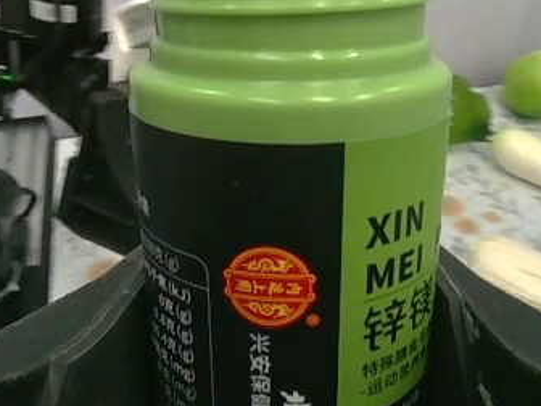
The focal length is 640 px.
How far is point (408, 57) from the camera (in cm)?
8.3
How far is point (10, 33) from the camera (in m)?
0.44
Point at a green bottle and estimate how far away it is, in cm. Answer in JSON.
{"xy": [290, 94], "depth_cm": 7.6}
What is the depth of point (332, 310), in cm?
8.7
